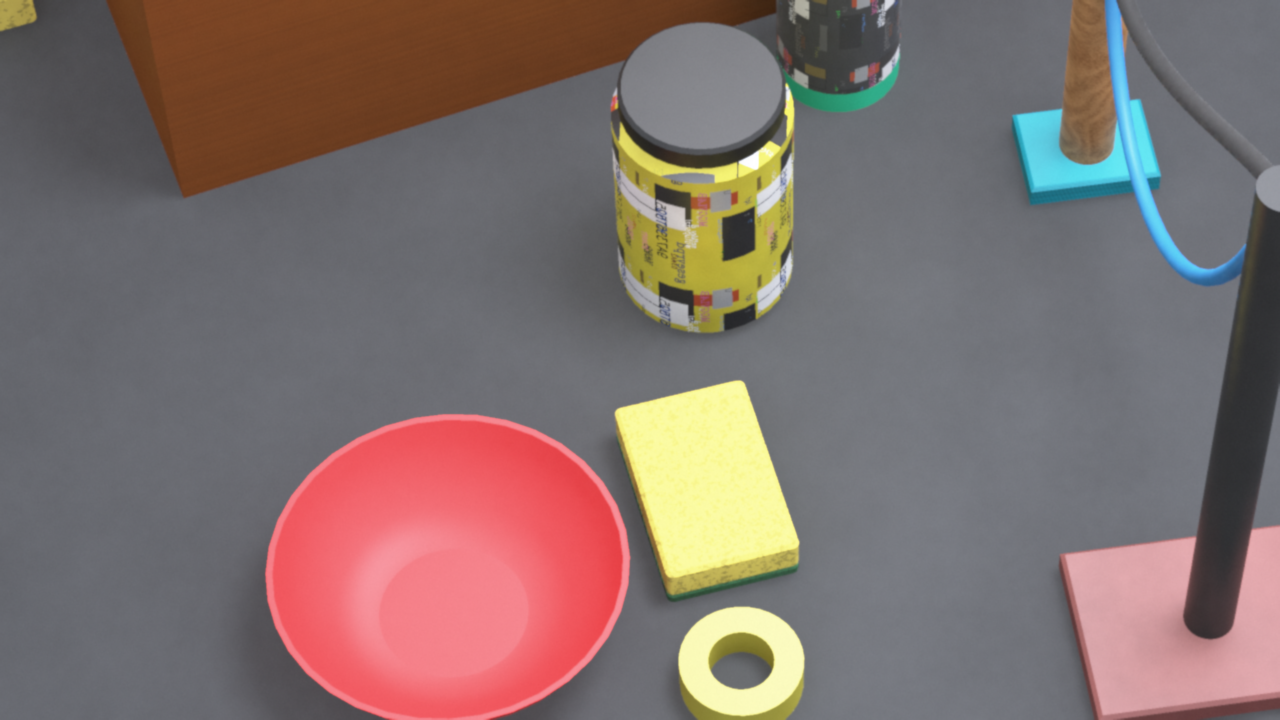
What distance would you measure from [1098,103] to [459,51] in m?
0.34

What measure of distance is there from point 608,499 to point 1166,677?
0.28 meters

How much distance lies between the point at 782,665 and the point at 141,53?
47.6 cm

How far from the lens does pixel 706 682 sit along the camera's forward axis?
1837mm

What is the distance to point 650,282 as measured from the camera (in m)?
1.95

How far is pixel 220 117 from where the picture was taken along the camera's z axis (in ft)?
6.54

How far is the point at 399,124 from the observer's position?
205.2 cm

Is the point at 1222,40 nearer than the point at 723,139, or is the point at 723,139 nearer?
the point at 723,139

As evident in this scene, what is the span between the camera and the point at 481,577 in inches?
74.46

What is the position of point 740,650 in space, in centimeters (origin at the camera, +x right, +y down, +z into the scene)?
(4.9, 14.1, 186.6)

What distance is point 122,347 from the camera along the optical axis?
78.00 inches

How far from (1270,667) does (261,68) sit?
592 mm

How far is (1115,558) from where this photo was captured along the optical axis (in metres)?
1.87

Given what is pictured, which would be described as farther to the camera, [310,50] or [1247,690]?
[310,50]

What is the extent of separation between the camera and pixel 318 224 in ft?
6.64

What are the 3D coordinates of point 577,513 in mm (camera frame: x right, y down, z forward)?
(-31, 75, 1882)
